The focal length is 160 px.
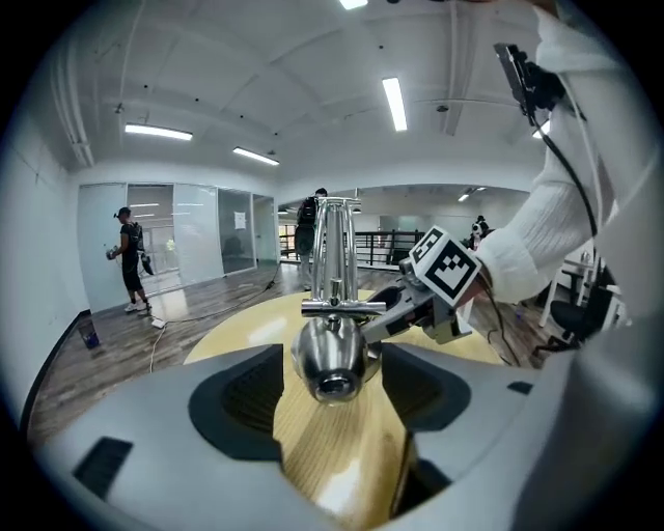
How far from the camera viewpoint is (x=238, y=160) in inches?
145.94

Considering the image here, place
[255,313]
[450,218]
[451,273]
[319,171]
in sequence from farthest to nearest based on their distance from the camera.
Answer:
[450,218]
[319,171]
[255,313]
[451,273]

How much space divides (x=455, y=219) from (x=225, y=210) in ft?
29.41

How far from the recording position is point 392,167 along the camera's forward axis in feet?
11.38

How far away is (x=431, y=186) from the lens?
3281 mm

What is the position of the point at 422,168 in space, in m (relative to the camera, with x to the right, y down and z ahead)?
(2.176, -2.414, 3.161)

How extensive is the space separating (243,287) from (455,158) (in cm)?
564.8

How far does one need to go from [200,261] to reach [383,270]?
15.910ft

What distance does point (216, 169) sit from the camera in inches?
128.31

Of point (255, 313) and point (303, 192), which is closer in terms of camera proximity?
point (255, 313)

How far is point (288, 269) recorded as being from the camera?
181.77 inches

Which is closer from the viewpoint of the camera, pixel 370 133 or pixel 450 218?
pixel 370 133

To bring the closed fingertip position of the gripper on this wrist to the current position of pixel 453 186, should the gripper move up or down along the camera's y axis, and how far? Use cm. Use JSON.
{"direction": "up", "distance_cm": 205.0}

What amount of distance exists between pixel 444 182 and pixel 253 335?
4.48 metres

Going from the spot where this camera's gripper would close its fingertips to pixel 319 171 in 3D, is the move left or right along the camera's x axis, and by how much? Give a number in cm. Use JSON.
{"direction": "left", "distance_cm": 45.9}

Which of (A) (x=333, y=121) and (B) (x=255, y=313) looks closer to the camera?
(B) (x=255, y=313)

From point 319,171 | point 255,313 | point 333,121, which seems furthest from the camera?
point 319,171

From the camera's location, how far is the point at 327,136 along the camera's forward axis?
12.270 feet

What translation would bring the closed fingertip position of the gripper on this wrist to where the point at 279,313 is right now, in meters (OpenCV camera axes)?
(-0.171, 0.088, 0.336)

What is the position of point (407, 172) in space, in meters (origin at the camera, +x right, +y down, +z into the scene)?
(1.828, -2.354, 3.352)

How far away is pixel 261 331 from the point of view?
35.7cm

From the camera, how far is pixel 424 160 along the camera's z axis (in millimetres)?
3079

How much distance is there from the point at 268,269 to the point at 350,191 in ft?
11.13

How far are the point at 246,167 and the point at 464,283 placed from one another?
568.5 cm

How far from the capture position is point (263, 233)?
5240 mm

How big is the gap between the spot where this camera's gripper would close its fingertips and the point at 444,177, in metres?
4.48

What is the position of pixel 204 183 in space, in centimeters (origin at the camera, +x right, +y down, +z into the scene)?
(-335.3, -218.8, 310.2)
